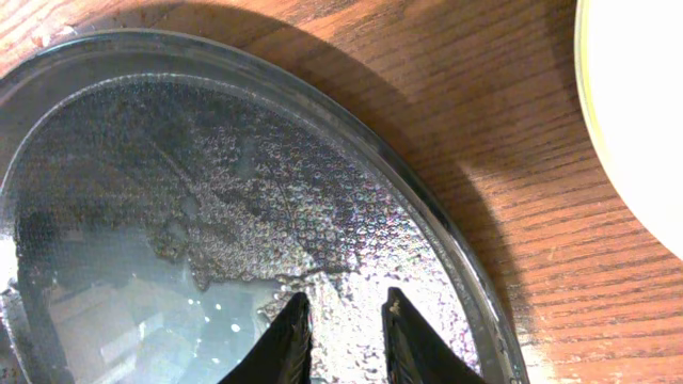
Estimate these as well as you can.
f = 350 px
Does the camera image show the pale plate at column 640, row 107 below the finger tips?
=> No.
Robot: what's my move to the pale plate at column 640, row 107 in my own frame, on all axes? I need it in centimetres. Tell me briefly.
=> It's 8.9 centimeters to the right, 5.1 centimeters up and 3.1 centimeters forward.
